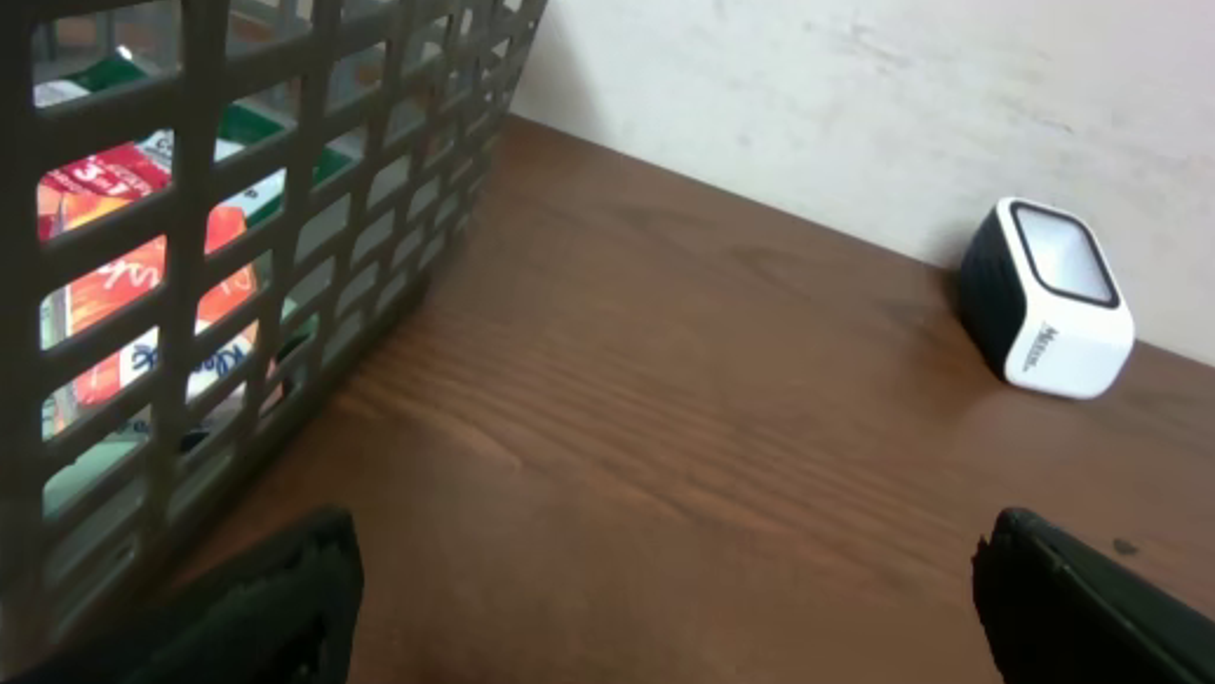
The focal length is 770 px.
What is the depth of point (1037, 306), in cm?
48.5
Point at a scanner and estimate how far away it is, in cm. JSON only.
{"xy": [1046, 297], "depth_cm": 48.9}
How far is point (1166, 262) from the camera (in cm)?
61.2
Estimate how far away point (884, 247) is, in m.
0.64
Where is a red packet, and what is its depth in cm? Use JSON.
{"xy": [116, 172], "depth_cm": 29.0}
